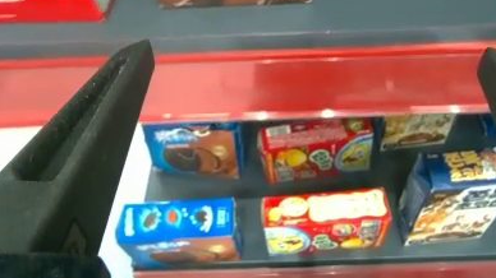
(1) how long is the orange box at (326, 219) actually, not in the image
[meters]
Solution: 0.139
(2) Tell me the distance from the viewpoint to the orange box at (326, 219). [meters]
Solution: 0.456
